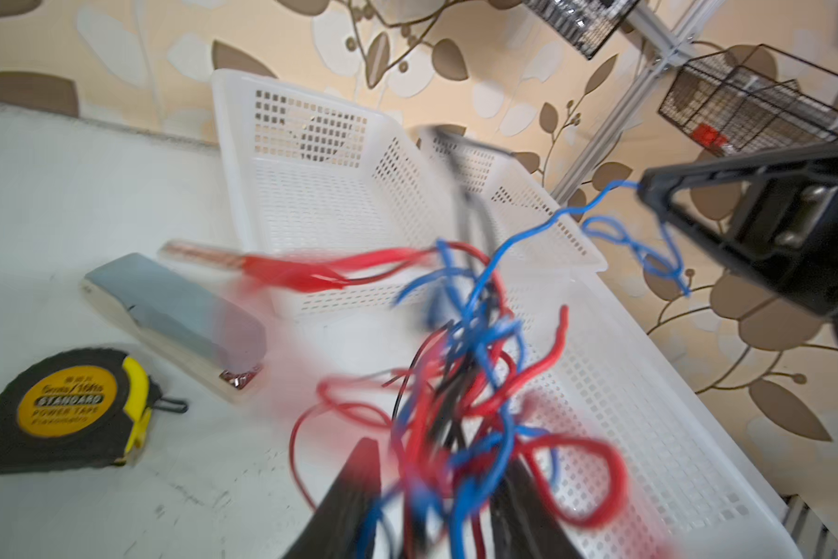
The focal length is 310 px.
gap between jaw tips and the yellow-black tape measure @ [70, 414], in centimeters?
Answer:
24.5
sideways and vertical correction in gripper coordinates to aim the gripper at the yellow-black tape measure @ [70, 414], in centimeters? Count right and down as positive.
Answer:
-22.2, 6.8
